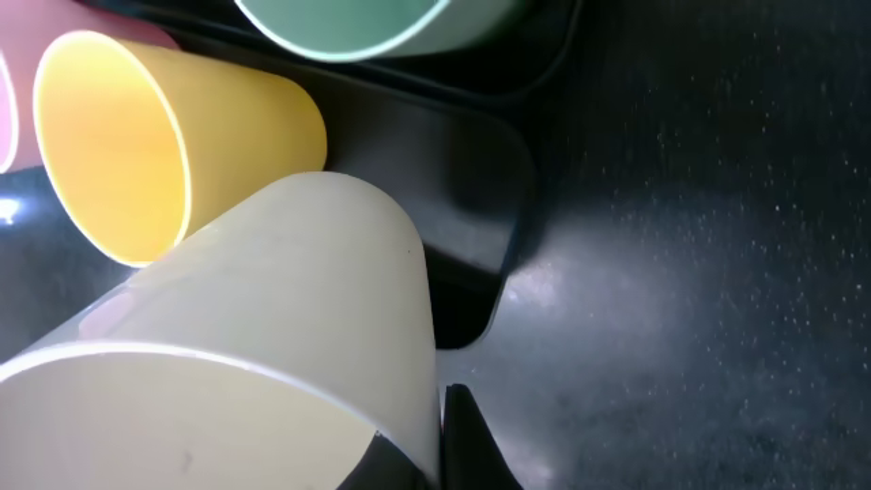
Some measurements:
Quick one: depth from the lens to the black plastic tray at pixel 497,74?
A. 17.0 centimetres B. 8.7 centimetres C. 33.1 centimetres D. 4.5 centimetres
A
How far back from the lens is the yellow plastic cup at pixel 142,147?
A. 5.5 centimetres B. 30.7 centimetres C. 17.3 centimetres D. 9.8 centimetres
C
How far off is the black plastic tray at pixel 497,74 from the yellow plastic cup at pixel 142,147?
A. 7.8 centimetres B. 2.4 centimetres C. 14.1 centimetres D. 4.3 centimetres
C
